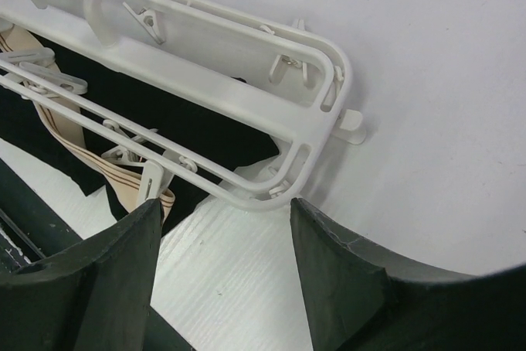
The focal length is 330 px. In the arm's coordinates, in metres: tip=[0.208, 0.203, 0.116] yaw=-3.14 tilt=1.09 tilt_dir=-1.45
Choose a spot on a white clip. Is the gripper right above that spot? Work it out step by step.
White clip: at (147, 16)
Spot straight below the gripper: (258, 215)
Gap right in the image ≈ -0.098 m
Gap up in the image ≈ 0.178 m
Image right, in the arm's axes = (cos(yaw), sin(yaw)) = (cos(-3.14), sin(-3.14)) = (-1.000, -0.002)
Image up, in the arm's axes = (-sin(yaw), cos(yaw)) = (0.002, -1.000)
Move = gap right × image right + gap up × image up = -0.098 × (-1.000, -0.002) + 0.178 × (0.002, -1.000) = (0.098, -0.178) m
Target = tip + move = (0.208, 0.203) + (0.098, -0.178) = (0.306, 0.025) m
Distance to move = √(0.098² + (-0.178)²) = 0.203 m
Lined up (within 0.02 m)? 0.203 ≥ 0.02, so no
